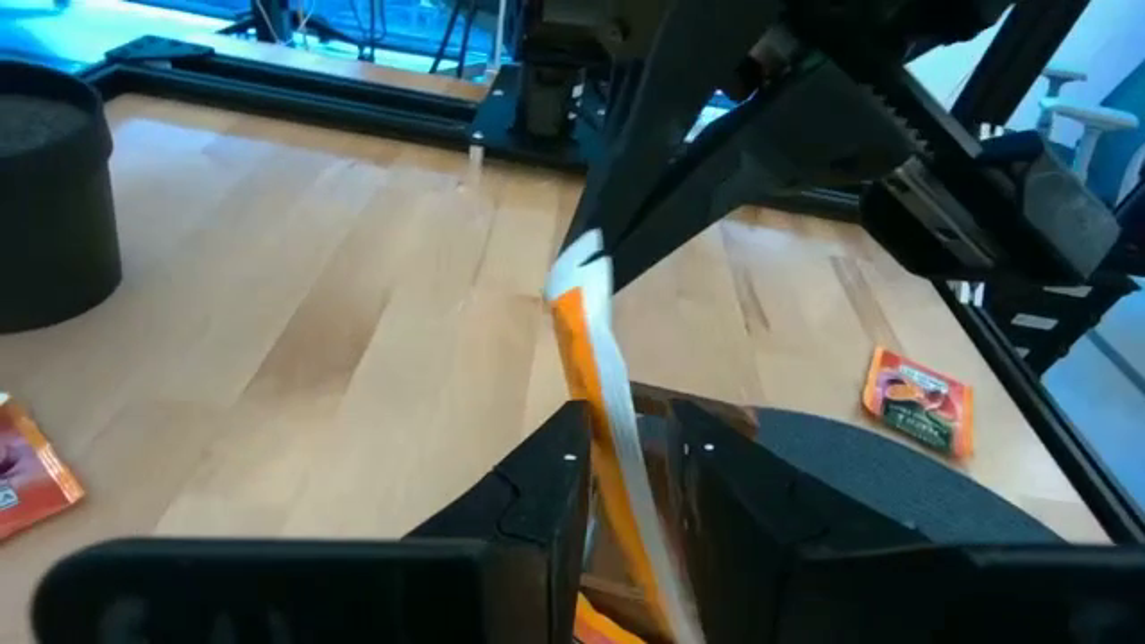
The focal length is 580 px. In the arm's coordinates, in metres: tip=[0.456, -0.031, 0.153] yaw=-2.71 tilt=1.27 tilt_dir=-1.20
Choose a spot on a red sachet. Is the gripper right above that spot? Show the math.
Red sachet: at (42, 491)
Going straight down, the gripper lands at: (631, 429)
Gap right in the picture ≈ -0.201 m
Gap up in the picture ≈ 0.067 m (measured in the arm's xy plane; from this camera angle, the point appears below the landing spot)
Picture right, in the arm's axes = (cos(yaw), sin(yaw)) = (cos(-2.71), sin(-2.71)) = (-0.908, -0.418)
Picture up, in the arm's axes = (-sin(yaw), cos(yaw)) = (0.418, -0.908)
Move = gap right × picture right + gap up × picture up = -0.201 × (-0.908, -0.418) + 0.067 × (0.418, -0.908) = (0.211, 0.023) m
Target = tip + move = (0.456, -0.031) + (0.211, 0.023) = (0.667, -0.008) m
Length of the move = √(0.211² + 0.023²) = 0.212 m
Lined up (within 0.02 m)? 0.212 ≥ 0.02, so no
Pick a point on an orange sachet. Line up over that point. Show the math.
Orange sachet: at (920, 401)
Going straight down, the gripper lands at: (631, 429)
Gap right in the picture ≈ 0.232 m
Gap up in the picture ≈ 0.184 m
Picture right, in the arm's axes = (cos(yaw), sin(yaw)) = (cos(-2.71), sin(-2.71)) = (-0.908, -0.418)
Picture up, in the arm's axes = (-sin(yaw), cos(yaw)) = (0.418, -0.908)
Move = gap right × picture right + gap up × picture up = 0.232 × (-0.908, -0.418) + 0.184 × (0.418, -0.908) = (-0.134, -0.264) m
Target = tip + move = (0.456, -0.031) + (-0.134, -0.264) = (0.322, -0.295) m
Length of the move = √((-0.134)² + (-0.264)²) = 0.296 m
Lined up to begin with (within 0.02 m)? 0.296 ≥ 0.02, so no
